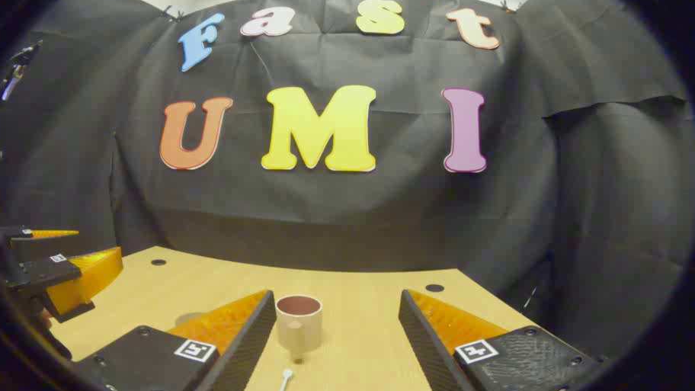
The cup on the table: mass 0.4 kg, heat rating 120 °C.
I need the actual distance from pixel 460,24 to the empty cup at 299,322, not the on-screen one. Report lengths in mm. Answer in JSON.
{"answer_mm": 1193}

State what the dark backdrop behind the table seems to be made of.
The backdrop seems to be made of black fabric.

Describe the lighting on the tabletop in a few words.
Bright and fairly even

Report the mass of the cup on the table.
The cup's mass is 0.4 kg.

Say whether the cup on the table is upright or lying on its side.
The cup is standing upright.

